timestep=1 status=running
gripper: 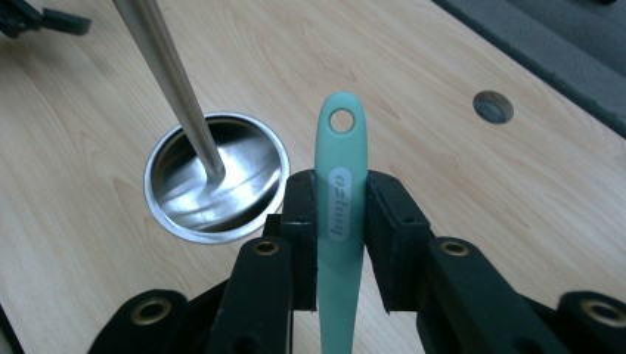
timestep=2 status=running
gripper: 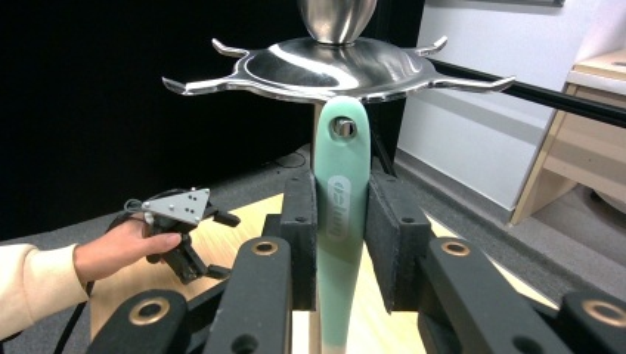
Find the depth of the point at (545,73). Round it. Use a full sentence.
The distance from the camera to the point at (545,73) comes out to 124cm.

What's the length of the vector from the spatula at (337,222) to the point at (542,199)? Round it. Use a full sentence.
The point at (542,199) lies at a distance from the spatula at (337,222) of about 189cm.

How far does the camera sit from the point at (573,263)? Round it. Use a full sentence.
The depth of the point at (573,263) is 136cm.

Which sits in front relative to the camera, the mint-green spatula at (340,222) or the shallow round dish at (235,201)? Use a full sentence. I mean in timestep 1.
Checking the mint-green spatula at (340,222) against the shallow round dish at (235,201), the one with less depth is the mint-green spatula.

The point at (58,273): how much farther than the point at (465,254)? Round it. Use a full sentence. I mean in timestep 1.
Measured from the camera, the point at (58,273) sits behind the point at (465,254) by 21cm.

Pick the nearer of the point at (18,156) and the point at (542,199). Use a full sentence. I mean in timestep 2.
For the point at (18,156) versus the point at (542,199), closer to the camera is the point at (18,156).

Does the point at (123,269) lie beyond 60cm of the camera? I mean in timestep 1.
no

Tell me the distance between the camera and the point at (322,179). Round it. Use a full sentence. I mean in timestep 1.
The point at (322,179) lies at roughly 10cm from the camera.

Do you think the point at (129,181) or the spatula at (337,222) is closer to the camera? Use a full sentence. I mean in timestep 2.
Between the point at (129,181) and the spatula at (337,222), the one more in the foreground is the spatula at (337,222).

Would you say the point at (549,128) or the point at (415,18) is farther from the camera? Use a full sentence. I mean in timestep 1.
For the point at (549,128) versus the point at (415,18), the deeper object is the point at (415,18).

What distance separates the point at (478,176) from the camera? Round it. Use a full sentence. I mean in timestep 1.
The z-distance from the camera to the point at (478,176) is 35cm.

